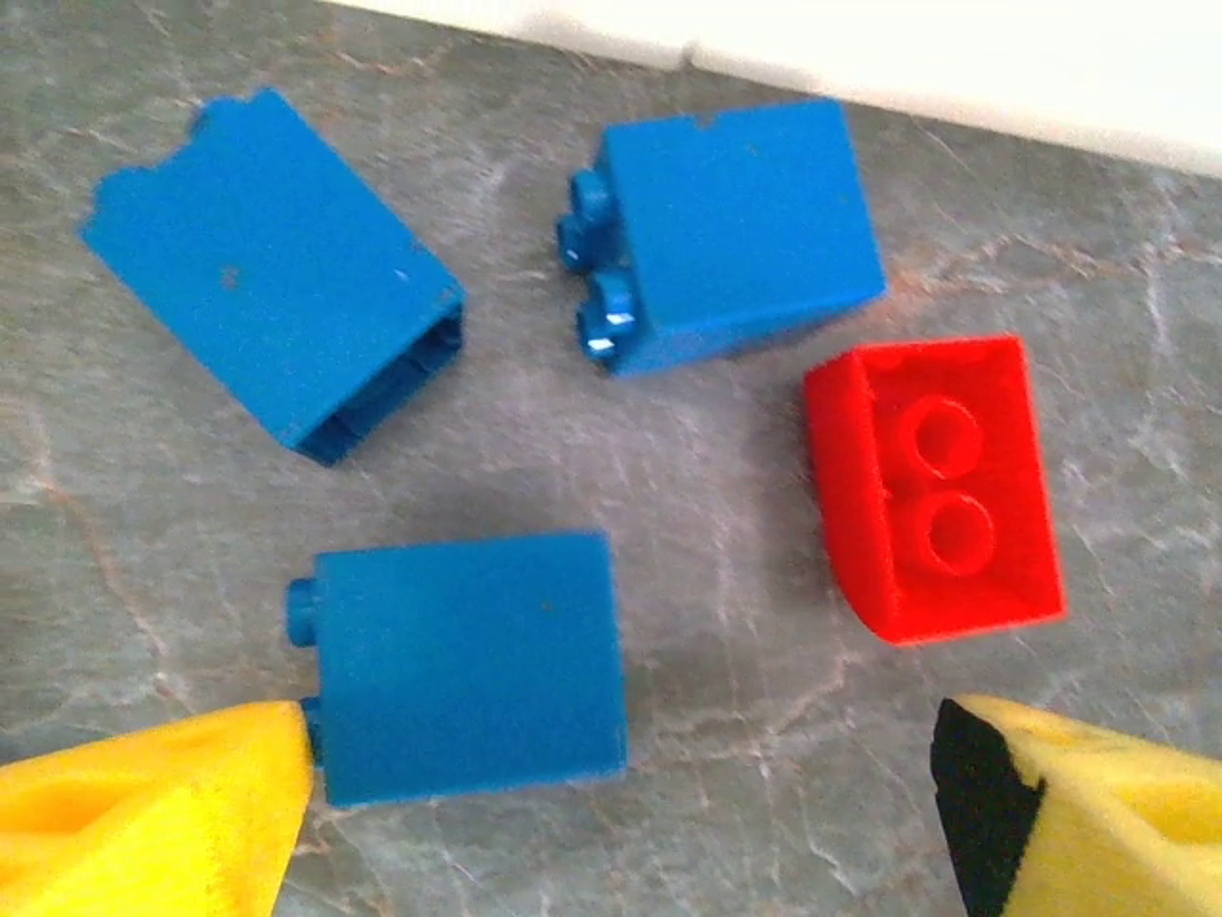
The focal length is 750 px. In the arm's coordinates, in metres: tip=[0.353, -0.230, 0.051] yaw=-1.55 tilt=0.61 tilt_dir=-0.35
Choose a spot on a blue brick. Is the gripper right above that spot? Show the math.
Blue brick: at (468, 660)
Spot straight below the gripper: (600, 727)
Offset right in the image ≈ -0.017 m
Offset up in the image ≈ 0.009 m
Image right, in the arm's axes = (cos(yaw), sin(yaw)) = (cos(-1.55), sin(-1.55)) = (0.021, -1.000)
Image up, in the arm's axes = (-sin(yaw), cos(yaw)) = (1.000, 0.021)
Move = offset right · image right + offset up · image up = -0.017 · (0.021, -1.000) + 0.009 · (1.000, 0.021) = (0.009, 0.017) m
Target = tip + move = (0.353, -0.230) + (0.009, 0.017) = (0.362, -0.213) m
Distance to move = √(0.009² + 0.017²) = 0.019 m
Lined up (within 0.02 m)? 0.019 < 0.02, so yes
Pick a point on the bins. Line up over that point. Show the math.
Bins: at (860, 48)
Spot straight below the gripper: (600, 727)
Offset right in the image ≈ 0.043 m
Offset up in the image ≈ 0.101 m
Image right, in the arm's axes = (cos(yaw), sin(yaw)) = (cos(-1.55), sin(-1.55)) = (0.021, -1.000)
Image up, in the arm's axes = (-sin(yaw), cos(yaw)) = (1.000, 0.021)
Move = offset right · image right + offset up · image up = 0.043 · (0.021, -1.000) + 0.101 · (1.000, 0.021) = (0.102, -0.041) m
Target = tip + move = (0.353, -0.230) + (0.102, -0.041) = (0.455, -0.271) m
Distance to move = √(0.102² + (-0.041)²) = 0.110 m
Lined up already (within 0.02 m)? 0.110 ≥ 0.02, so no
